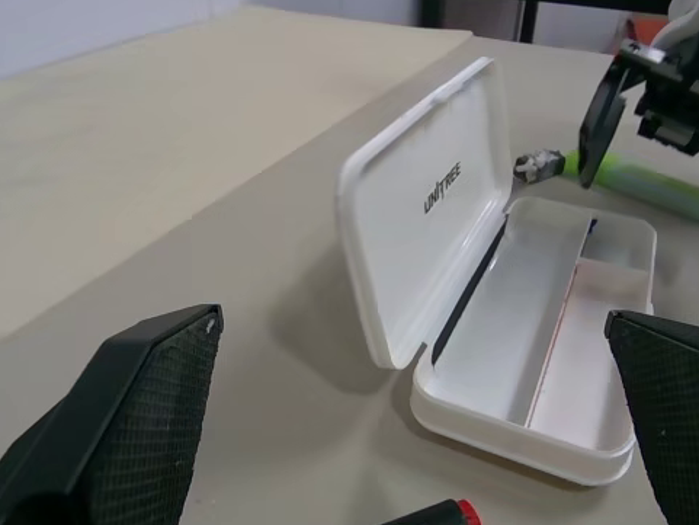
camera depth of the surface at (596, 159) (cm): 31
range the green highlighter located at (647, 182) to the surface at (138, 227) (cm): 32
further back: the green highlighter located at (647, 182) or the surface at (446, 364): green highlighter located at (647, 182)
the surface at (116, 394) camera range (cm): 7
